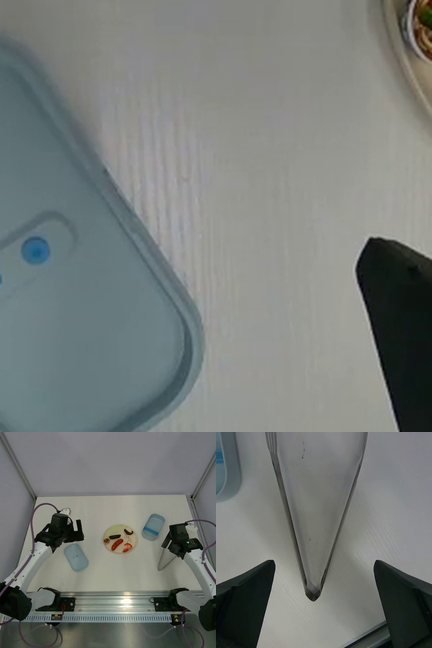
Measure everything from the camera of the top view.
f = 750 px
Relative to the camera, pixel (162, 229) sits at a depth of 32 cm.
Given pixel (429, 143) and pixel (413, 377), the farther one from the lens is pixel (429, 143).
A straight line from pixel (162, 229) to pixel (213, 367) would be 7 cm long.
The depth of pixel (213, 354) is 34 cm.
